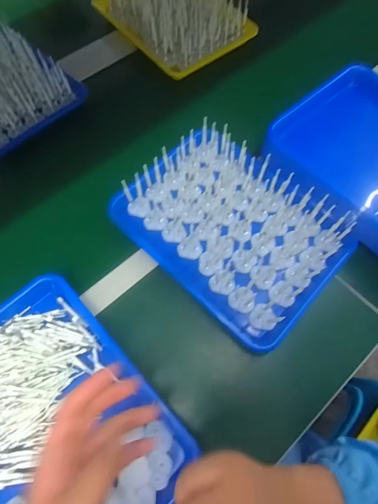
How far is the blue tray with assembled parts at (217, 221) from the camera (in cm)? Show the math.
Edges: (144, 165), (311, 301)
Physical size ≈ 33.5 cm
Size in the image = √((311 − 144)² + (301 − 165)²) = 215 px
Focal length ≈ 300 px
Distance from the camera = focal length × physical size / size in the image = 300 × 33.5 / 215 = 46.7 cm
